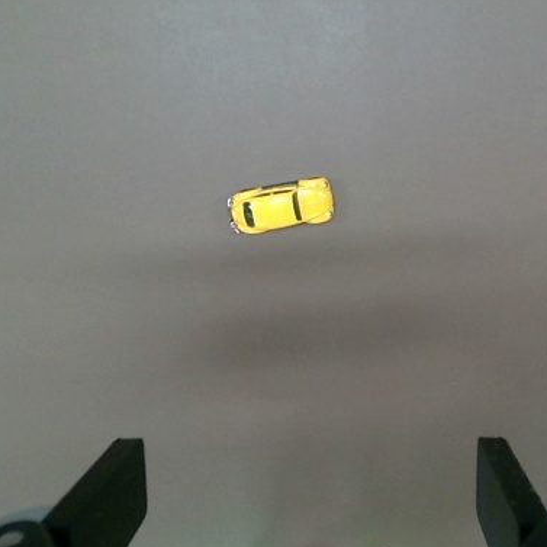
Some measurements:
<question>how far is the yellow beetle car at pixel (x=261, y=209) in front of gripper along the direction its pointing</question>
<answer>412 mm</answer>
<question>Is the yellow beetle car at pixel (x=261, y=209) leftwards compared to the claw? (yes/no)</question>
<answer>yes</answer>
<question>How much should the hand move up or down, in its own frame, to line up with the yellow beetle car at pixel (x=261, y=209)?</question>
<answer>up: 51 mm</answer>
